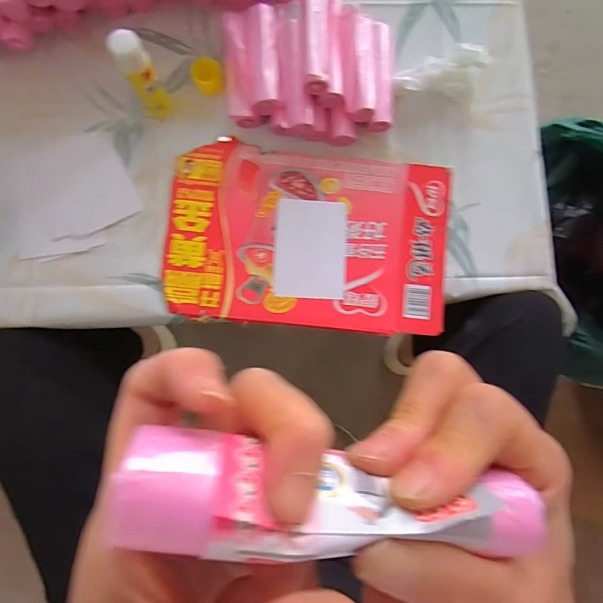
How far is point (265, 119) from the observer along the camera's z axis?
1.530 ft

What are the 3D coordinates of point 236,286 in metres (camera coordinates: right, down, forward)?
(-0.074, -0.017, 0.461)

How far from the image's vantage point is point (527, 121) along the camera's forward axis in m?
0.489

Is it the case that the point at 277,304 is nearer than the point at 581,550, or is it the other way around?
the point at 277,304

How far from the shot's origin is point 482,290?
1.563ft

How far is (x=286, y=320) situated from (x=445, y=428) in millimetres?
338

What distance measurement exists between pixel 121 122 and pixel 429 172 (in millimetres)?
365

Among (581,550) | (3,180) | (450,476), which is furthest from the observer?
(581,550)

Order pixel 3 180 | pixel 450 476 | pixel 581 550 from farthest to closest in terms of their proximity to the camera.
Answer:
pixel 581 550
pixel 3 180
pixel 450 476

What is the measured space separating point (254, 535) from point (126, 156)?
0.473m

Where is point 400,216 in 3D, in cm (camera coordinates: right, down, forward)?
(11.5, -9.9, 47.3)

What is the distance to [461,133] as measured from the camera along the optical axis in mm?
485

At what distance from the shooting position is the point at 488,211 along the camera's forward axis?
47.8 cm

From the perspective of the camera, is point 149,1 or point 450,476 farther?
point 149,1

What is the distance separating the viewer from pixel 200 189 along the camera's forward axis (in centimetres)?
46.5

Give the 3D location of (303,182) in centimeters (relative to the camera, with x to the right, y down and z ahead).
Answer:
(0.2, -13.8, 47.3)

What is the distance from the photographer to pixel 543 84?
98.6 centimetres

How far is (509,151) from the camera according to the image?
1.579 feet

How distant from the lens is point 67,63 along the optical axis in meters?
0.482

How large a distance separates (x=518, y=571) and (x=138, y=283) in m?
0.430

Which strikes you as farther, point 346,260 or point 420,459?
point 346,260

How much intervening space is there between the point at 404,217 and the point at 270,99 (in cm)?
19.9

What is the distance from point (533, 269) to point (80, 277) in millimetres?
518
